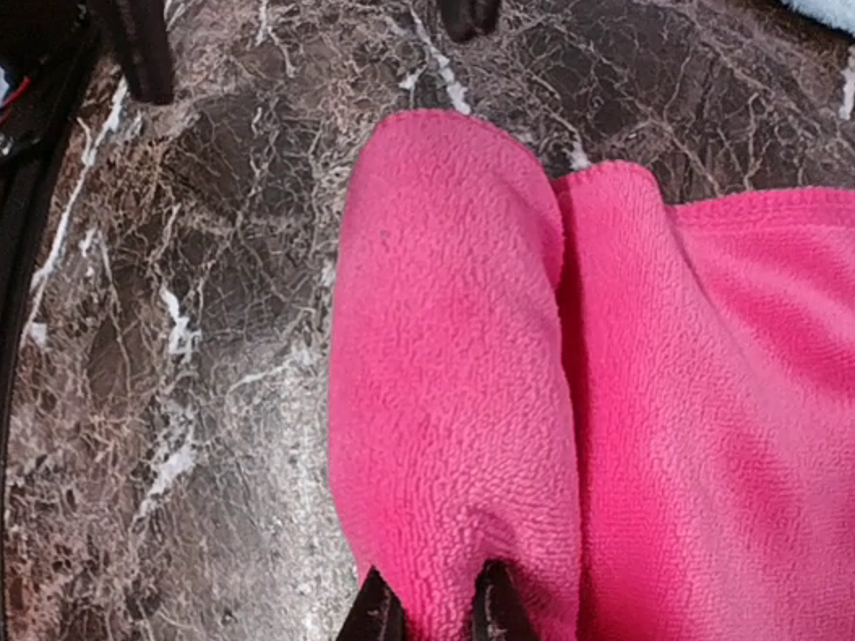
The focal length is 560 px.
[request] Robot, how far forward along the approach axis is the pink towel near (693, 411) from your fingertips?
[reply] 2 centimetres
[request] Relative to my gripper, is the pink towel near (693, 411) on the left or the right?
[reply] Right
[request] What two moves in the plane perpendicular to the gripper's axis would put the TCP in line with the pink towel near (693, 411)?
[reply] 5 centimetres to the right, then 2 centimetres up
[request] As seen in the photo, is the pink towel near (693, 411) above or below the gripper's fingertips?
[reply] Above
